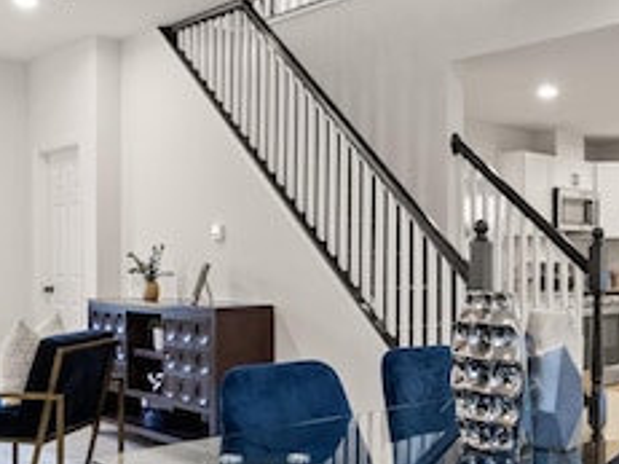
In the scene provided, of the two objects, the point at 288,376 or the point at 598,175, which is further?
the point at 598,175

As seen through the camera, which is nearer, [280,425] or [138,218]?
[280,425]

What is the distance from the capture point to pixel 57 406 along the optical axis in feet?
13.4

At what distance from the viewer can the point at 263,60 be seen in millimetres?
5529

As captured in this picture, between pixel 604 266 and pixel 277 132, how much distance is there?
7.76ft

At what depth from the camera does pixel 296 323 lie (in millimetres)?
5126

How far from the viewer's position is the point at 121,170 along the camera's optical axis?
649 cm

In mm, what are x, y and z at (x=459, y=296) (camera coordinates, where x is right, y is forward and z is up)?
(772, 4240, -332)

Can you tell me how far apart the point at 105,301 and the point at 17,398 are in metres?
1.91

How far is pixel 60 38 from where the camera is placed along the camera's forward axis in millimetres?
6553

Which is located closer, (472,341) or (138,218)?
(472,341)

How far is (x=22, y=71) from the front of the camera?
7270 mm

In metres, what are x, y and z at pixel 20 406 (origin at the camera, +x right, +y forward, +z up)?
(-1.40, 4.14, -0.85)

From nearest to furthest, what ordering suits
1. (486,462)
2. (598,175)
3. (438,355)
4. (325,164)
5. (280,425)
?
(486,462)
(280,425)
(438,355)
(325,164)
(598,175)

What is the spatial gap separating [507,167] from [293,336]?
309cm

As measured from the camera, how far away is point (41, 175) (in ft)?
23.6

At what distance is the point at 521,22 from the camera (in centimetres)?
461

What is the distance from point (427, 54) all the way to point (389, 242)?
1.21 metres

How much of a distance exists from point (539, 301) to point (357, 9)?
2.32m

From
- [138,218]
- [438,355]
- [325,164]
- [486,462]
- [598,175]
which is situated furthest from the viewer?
[598,175]

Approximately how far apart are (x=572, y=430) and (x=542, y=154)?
580 centimetres

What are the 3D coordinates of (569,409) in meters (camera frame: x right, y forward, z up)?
(0.80, 2.51, -0.54)

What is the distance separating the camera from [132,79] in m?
6.42
